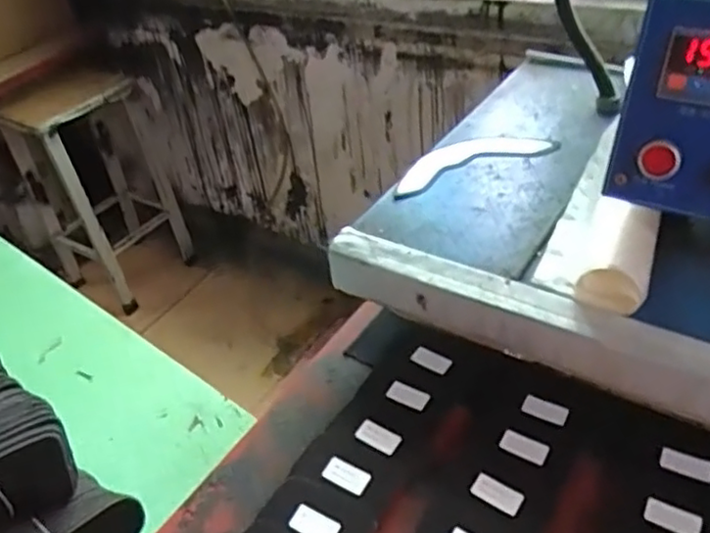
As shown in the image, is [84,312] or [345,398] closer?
[345,398]

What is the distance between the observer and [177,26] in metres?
1.75

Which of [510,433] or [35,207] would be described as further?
[35,207]

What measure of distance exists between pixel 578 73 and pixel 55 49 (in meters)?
1.58

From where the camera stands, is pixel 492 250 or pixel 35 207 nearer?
pixel 492 250

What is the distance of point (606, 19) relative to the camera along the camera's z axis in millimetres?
1141

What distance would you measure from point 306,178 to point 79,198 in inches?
25.42

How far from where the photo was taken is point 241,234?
2111mm

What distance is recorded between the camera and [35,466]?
1.789 ft

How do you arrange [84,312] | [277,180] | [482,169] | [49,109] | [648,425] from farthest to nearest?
[277,180] → [49,109] → [84,312] → [482,169] → [648,425]

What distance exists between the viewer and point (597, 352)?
51.5 centimetres

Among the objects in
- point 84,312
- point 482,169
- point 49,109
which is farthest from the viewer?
point 49,109

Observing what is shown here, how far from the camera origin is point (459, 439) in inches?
23.15

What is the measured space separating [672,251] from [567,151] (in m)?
0.20

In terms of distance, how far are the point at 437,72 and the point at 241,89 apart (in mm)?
611

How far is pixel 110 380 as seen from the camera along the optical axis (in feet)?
2.64

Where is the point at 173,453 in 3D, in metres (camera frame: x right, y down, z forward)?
(-0.201, 0.207, 0.719)

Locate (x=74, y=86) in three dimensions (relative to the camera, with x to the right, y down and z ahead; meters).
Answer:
(-0.715, -0.459, 1.654)

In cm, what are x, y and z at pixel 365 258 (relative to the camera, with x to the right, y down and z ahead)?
(1.0, -0.8, 61.8)

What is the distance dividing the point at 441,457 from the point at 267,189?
150.2cm

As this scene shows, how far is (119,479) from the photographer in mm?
701

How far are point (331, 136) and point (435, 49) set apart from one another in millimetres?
467

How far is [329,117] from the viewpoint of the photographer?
5.572 ft
